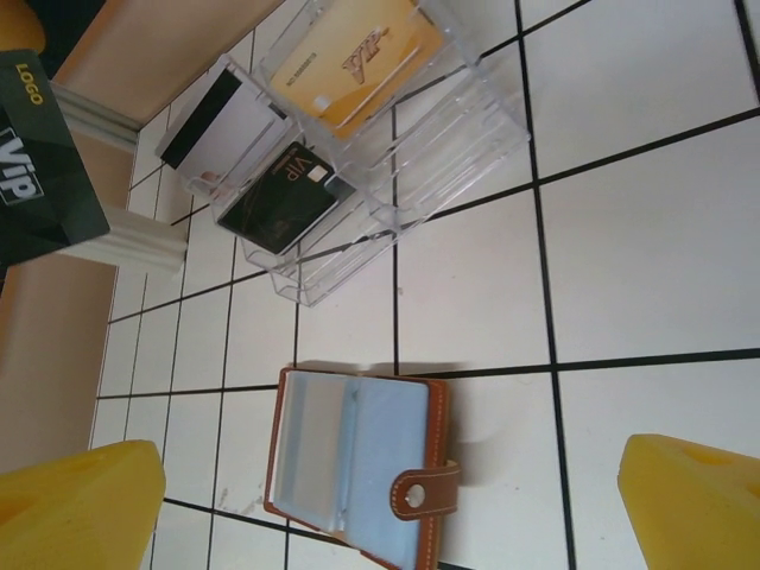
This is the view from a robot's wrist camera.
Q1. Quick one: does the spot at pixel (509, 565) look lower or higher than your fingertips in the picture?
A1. The spot at pixel (509, 565) is lower in the picture.

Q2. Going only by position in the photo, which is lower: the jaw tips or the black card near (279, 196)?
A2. The jaw tips are lower in the photo.

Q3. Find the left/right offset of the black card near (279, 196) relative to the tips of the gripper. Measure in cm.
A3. My estimate is 6.9 cm to the left.

